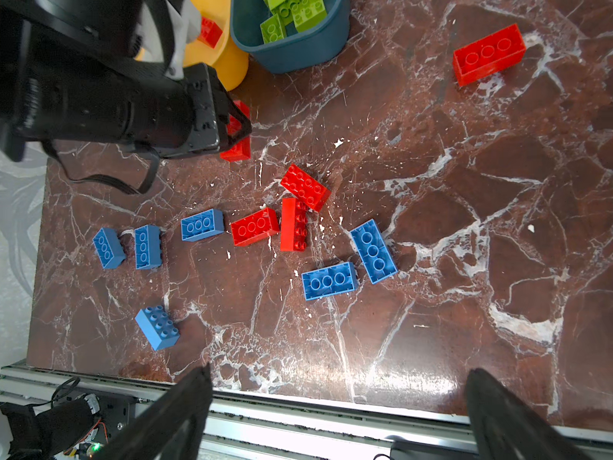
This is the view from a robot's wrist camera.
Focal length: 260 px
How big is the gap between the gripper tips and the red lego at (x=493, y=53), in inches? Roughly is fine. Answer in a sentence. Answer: The gap between the jaw tips and the red lego at (x=493, y=53) is about 14 inches.
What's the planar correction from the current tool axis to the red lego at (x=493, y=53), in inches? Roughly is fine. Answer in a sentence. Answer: To center the red lego at (x=493, y=53) on the tool axis, the gripper moves 7 inches to the right and 5 inches up.
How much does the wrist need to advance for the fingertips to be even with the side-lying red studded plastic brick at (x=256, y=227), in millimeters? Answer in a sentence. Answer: The fingertips would come level with the side-lying red studded plastic brick at (x=256, y=227) after a forward move of 264 millimeters.
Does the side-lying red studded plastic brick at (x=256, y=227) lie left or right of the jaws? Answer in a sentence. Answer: With respect to the fingers, the side-lying red studded plastic brick at (x=256, y=227) is located on the left.
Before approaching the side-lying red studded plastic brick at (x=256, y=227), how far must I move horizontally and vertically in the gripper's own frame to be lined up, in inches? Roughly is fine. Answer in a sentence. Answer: To center the side-lying red studded plastic brick at (x=256, y=227) on the tool axis, the gripper moves 4 inches to the left and 3 inches down.
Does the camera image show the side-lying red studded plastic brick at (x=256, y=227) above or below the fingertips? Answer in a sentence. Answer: In the camera image, the side-lying red studded plastic brick at (x=256, y=227) is above the fingertips.
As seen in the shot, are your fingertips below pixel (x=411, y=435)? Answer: No.
